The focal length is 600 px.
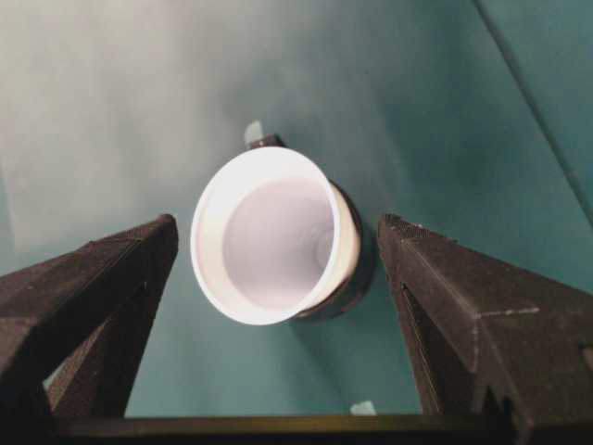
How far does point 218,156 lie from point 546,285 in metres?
0.31

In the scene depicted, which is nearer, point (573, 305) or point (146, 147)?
point (573, 305)

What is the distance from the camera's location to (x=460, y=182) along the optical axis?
342 millimetres

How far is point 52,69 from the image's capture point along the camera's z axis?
1.431 ft

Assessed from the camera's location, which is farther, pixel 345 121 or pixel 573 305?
pixel 345 121

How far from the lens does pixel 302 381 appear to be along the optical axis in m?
0.34

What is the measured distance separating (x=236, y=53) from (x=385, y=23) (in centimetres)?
9.9

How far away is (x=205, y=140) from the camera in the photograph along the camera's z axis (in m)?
0.39

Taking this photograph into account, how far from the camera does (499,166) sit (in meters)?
0.34

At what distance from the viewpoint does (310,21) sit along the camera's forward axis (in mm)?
388

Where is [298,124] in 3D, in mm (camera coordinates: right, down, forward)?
(4, -66, 375)

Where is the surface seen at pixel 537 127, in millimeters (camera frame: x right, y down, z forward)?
(137, -58, 336)

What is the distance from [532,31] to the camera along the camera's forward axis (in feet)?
1.14

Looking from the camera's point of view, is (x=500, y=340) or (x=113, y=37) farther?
(x=113, y=37)

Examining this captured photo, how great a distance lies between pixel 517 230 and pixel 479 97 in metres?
0.08

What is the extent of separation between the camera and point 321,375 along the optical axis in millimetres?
340

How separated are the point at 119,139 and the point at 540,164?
26.7cm

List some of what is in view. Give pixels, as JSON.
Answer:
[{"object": "cup", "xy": [273, 236]}]
